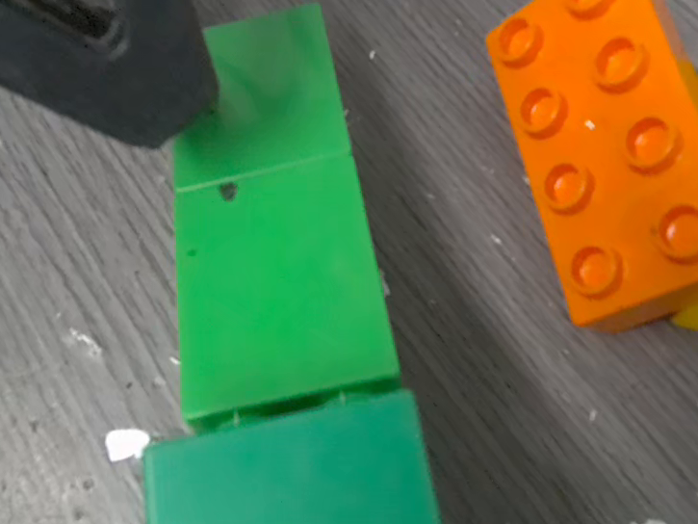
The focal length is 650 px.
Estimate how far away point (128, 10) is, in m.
0.087
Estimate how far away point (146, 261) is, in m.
0.150
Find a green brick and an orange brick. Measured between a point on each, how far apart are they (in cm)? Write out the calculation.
Green brick: pixel (282, 314), depth ≈ 9.8 cm
Orange brick: pixel (634, 185), depth ≈ 11.5 cm
Difference in the image plane ≈ 6.4 cm
Depth difference = 11.5 - 9.8 = 1.7 cm
Straight-line distance = √(difference in the image plane² + depth difference²) = √(6.4² + 1.7²) = 6.6 cm
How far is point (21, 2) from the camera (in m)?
0.084
